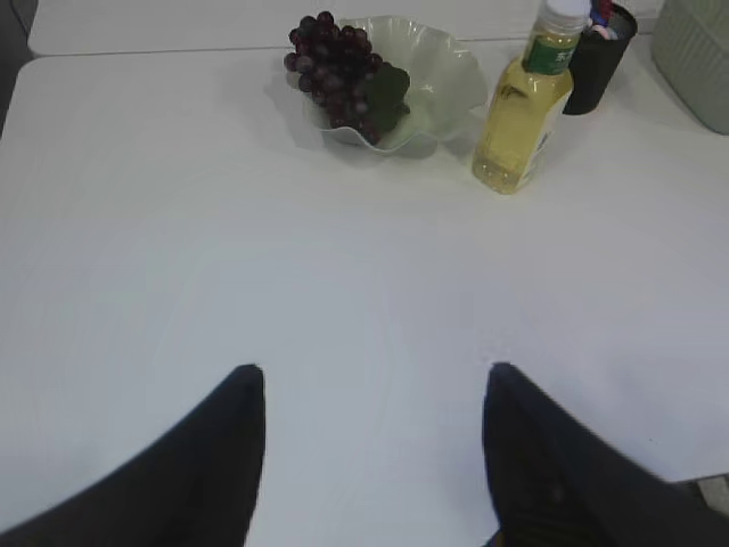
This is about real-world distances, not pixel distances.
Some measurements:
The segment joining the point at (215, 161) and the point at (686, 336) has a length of 19.4in.
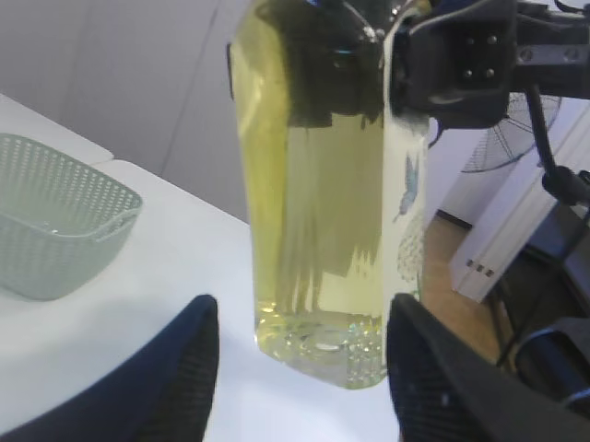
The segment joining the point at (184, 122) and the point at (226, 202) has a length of 11.0in.
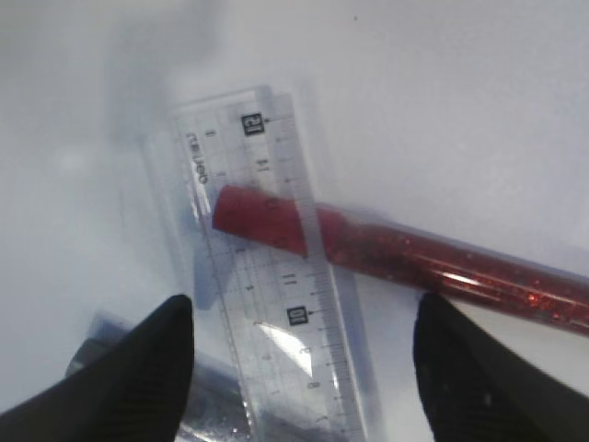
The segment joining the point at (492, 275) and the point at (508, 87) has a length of 1.9in.
